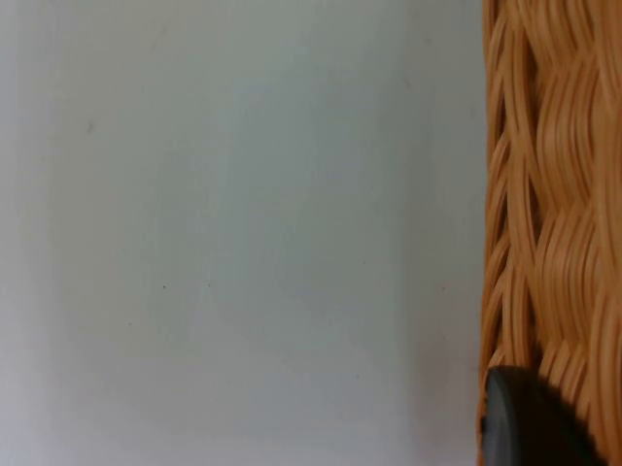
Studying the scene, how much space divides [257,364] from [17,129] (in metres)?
0.136

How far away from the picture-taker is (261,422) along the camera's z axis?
26.4cm

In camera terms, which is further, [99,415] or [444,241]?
[444,241]

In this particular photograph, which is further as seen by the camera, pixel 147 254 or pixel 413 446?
pixel 413 446

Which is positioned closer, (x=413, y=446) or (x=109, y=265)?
(x=109, y=265)

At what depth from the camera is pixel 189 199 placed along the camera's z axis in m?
0.255

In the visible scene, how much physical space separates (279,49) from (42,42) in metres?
0.099

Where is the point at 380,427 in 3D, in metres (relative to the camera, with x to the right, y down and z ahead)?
(0.031, 0.088, 0.287)

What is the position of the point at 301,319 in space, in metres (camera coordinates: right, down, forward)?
(-0.006, 0.035, 0.273)

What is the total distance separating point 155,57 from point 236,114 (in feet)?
0.132

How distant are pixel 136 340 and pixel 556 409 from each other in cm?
17.3

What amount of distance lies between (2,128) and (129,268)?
0.071 metres

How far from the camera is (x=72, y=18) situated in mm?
240

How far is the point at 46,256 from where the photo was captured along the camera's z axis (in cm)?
23.3

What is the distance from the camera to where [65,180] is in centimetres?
23.7

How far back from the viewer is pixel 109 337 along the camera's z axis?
241 millimetres

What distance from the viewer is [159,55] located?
0.828ft

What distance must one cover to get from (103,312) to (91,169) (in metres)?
0.057

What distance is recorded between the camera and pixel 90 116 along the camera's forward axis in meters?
0.241

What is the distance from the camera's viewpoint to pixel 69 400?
0.769ft

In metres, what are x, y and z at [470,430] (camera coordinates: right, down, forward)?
(0.080, 0.096, 0.308)
